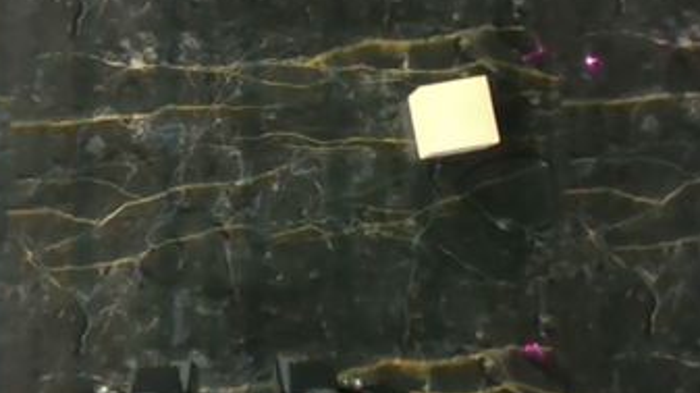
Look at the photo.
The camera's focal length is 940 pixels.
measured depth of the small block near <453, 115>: 42 centimetres
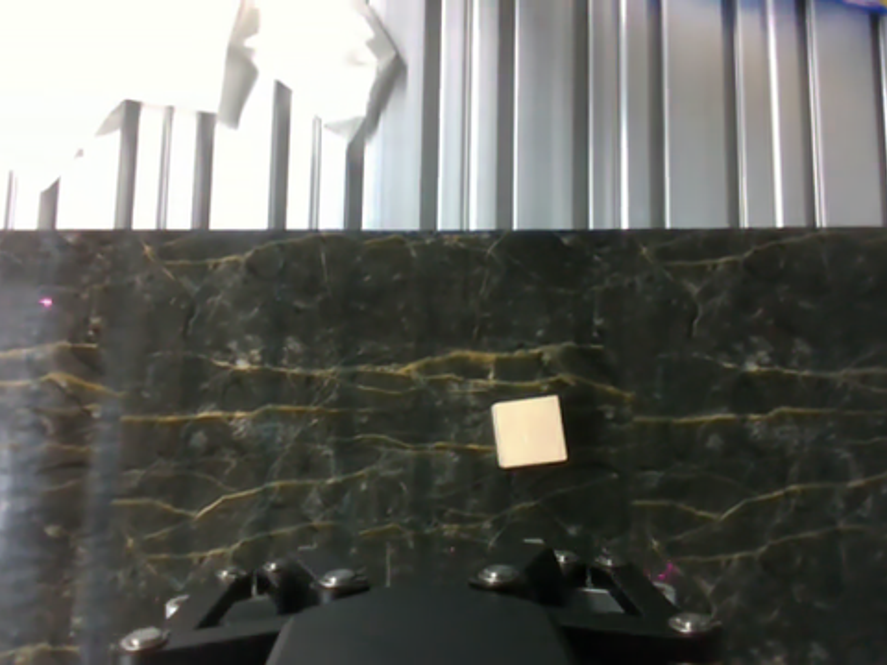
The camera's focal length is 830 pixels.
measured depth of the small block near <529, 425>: 40 centimetres
